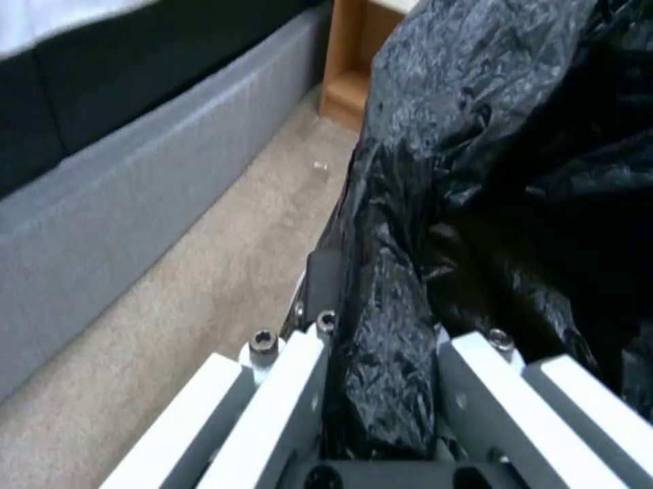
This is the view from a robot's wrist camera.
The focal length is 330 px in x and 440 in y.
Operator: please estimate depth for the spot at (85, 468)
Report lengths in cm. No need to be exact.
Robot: 39 cm.
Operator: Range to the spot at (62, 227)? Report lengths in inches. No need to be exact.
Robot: 16 in.
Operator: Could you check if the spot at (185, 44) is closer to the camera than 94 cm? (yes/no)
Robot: Yes.
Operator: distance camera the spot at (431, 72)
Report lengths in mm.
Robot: 134 mm.
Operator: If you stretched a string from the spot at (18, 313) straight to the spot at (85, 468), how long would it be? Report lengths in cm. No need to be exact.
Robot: 16 cm.
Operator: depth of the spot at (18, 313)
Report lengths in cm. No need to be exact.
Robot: 38 cm.
